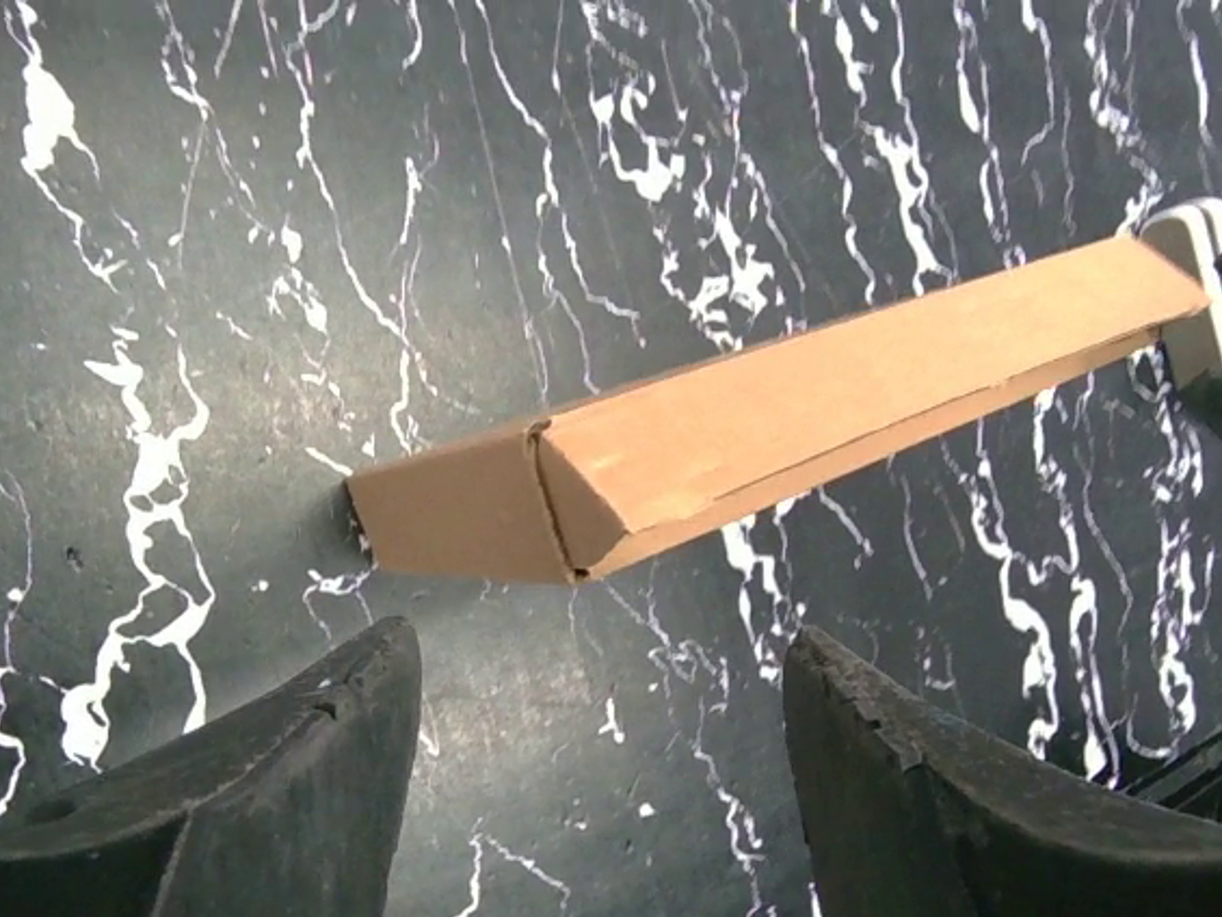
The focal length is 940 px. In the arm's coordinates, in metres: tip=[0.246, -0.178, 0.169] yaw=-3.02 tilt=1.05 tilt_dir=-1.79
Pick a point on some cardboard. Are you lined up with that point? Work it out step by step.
Cardboard: pixel (580, 487)
Where the gripper would land if it went straight down: (348, 619)
Gap right in the image ≈ 0.008 m
Gap up in the image ≈ 0.027 m
Image right, in the arm's axes = (cos(yaw), sin(yaw)) = (cos(-3.02), sin(-3.02)) = (-0.993, -0.121)
Image up, in the arm's axes = (-sin(yaw), cos(yaw)) = (0.121, -0.993)
Move = gap right * image right + gap up * image up = 0.008 * (-0.993, -0.121) + 0.027 * (0.121, -0.993) = (-0.005, -0.028) m
Target = tip + move = (0.246, -0.178) + (-0.005, -0.028) = (0.241, -0.206) m
Distance to move = sqrt((-0.005)^2 + (-0.028)^2) = 0.028 m
Lined up (within 0.02 m)? 0.028 >= 0.02, so no
